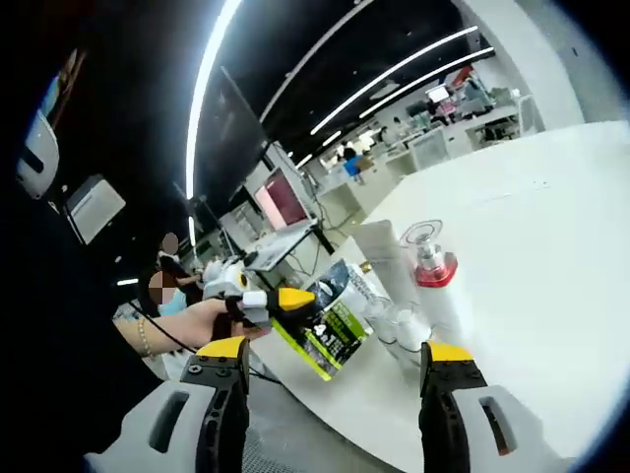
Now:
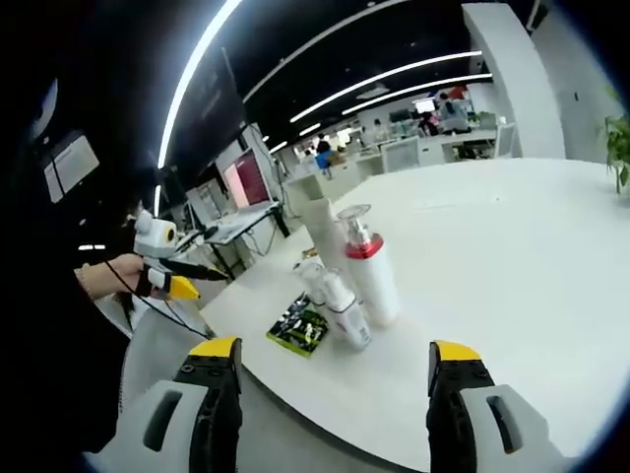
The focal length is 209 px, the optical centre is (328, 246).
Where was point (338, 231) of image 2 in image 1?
[405, 256]
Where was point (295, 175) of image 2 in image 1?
[327, 187]
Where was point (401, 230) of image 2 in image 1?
[454, 232]
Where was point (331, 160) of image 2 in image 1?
[359, 165]
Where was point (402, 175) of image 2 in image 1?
[436, 171]
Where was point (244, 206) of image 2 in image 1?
[282, 227]
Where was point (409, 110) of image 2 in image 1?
[425, 101]
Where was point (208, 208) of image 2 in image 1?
[244, 230]
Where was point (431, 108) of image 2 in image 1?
[445, 95]
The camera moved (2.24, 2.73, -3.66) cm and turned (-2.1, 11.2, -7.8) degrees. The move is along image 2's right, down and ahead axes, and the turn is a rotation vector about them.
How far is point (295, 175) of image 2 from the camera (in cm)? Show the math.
In image 1: (327, 187)
Lens distortion: small
Without the rotation = (327, 187) rotated by (2.1, -11.2, 7.8) degrees = (294, 175)
Parallax in x = 294 - 295 = -1 px, too small to triangulate
Depth ~ 360.6 cm
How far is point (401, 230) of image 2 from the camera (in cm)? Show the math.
In image 1: (454, 232)
Lens distortion: too large to triangulate
Depth ~ 50.0 cm
